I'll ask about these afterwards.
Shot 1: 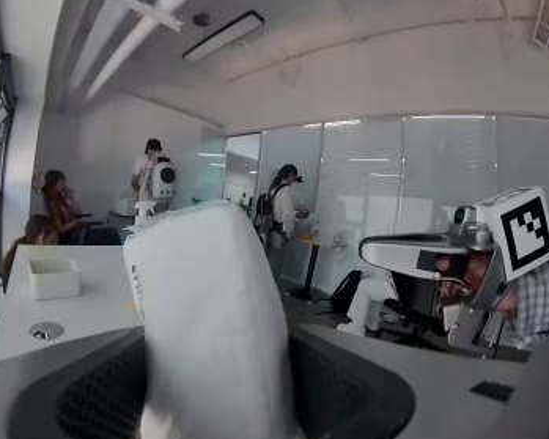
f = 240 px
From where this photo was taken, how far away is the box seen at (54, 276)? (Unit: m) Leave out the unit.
0.40
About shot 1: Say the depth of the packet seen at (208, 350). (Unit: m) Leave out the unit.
0.07
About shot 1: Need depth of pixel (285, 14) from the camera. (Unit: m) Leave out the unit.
2.44
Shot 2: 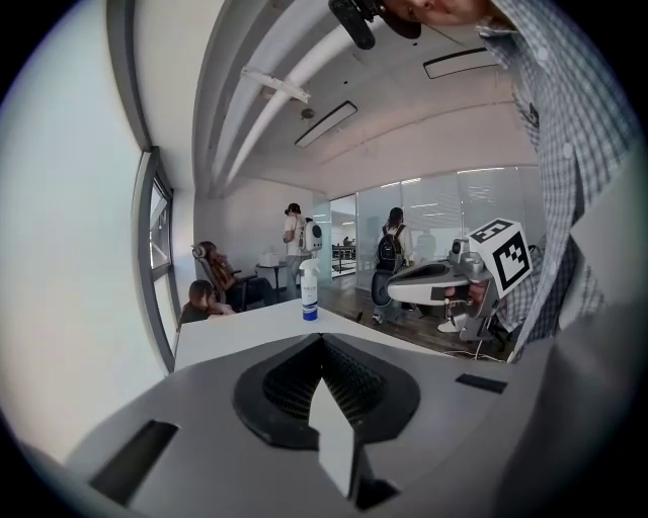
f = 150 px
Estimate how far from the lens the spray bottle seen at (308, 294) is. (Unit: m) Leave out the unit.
0.55
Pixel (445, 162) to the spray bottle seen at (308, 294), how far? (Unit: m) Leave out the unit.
3.23
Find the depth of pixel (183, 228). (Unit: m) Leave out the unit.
1.37
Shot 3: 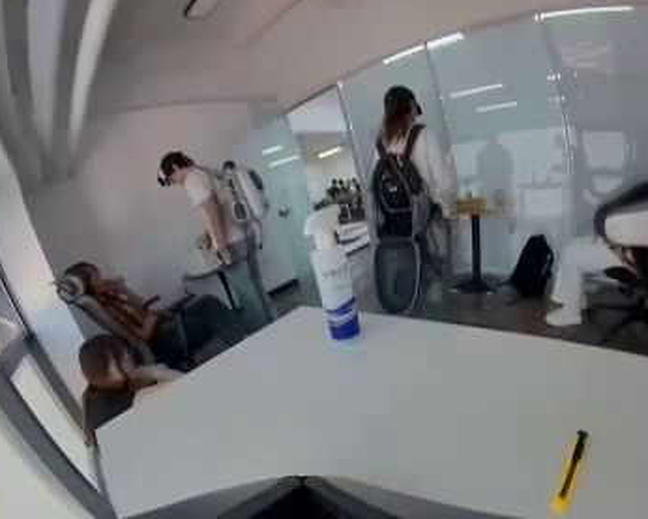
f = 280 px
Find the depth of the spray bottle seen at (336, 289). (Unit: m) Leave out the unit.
0.49
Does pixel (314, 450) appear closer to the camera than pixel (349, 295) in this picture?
Yes.
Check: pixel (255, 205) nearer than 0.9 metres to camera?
No.
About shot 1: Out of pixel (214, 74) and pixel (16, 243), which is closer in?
pixel (16, 243)
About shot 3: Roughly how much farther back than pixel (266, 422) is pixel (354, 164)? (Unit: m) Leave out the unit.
3.26
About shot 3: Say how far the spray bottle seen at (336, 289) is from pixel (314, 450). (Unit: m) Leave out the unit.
0.27
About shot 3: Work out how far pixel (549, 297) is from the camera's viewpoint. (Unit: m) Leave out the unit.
2.05
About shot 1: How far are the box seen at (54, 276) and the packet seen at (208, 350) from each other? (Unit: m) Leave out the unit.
0.59
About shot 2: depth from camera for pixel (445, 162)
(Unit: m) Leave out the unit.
1.98
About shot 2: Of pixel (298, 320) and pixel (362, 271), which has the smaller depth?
pixel (298, 320)
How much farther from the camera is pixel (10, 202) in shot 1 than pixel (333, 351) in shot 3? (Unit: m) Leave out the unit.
0.74
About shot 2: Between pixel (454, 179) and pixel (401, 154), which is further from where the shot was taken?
pixel (401, 154)
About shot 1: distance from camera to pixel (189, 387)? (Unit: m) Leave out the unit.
0.07
